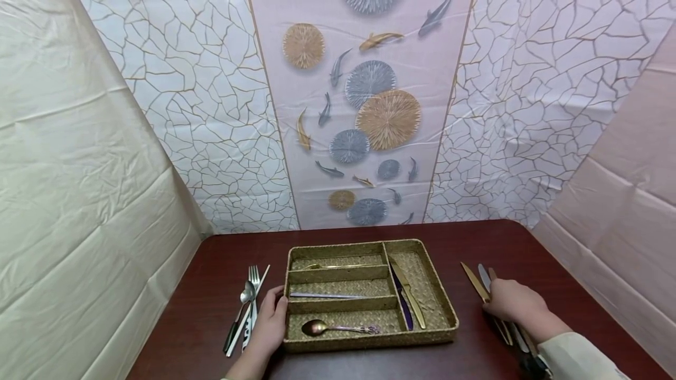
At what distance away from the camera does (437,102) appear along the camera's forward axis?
0.570 metres

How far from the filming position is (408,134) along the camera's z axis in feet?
2.018

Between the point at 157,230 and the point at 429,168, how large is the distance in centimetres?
68.9

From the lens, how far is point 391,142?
0.627 metres

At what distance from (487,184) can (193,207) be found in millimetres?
856

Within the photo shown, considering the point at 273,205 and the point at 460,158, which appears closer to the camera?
the point at 460,158

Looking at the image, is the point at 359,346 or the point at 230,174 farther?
the point at 230,174

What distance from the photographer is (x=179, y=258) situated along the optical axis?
680 mm

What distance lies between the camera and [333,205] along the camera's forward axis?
76.1cm

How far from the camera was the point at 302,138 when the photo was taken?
0.608 m

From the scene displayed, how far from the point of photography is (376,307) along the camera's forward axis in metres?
0.580

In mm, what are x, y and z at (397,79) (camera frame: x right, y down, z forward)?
(136, -256, 534)

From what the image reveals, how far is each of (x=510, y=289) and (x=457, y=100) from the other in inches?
17.65

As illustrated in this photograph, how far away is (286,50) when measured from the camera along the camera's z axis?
488 millimetres

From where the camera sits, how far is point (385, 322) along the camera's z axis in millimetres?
560

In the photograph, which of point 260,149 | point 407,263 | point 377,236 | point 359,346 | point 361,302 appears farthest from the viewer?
point 377,236

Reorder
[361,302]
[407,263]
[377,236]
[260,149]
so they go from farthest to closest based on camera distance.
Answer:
1. [377,236]
2. [407,263]
3. [260,149]
4. [361,302]

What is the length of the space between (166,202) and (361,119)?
512 mm

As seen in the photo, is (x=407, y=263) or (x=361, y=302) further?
(x=407, y=263)

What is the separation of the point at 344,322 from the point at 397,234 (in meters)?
0.324

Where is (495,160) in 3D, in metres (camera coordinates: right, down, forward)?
(0.437, -0.086, 0.681)

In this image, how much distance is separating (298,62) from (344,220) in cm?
49.6

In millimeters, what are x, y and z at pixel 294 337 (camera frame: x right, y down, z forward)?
(-81, 350, 541)
